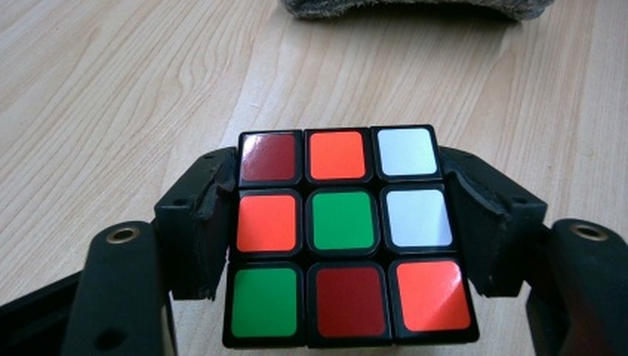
Input: The cube at (x=348, y=232) is how far from the camera, in mm? Number only.
Output: 86
Input: So how far away from us is the surface at (x=200, y=165) in this picture, in mm? Number only.
Output: 90
Input: Estimate depth: the surface at (x=139, y=284). I need it in mm. Number only.
Output: 57
Input: how much further back is the surface at (x=536, y=48) compared to the surface at (x=456, y=233)
I need it in mm. Number only.
Output: 95
Input: Give an estimate of the distance between the surface at (x=123, y=17) and the cube at (x=348, y=232). I need it in mm. Number only.
Output: 212
Input: What's the camera depth reading for the surface at (x=34, y=66), in mm? Number only.
Output: 187
Input: distance camera the surface at (x=123, y=17)
I need it in mm. Number only.
Output: 204
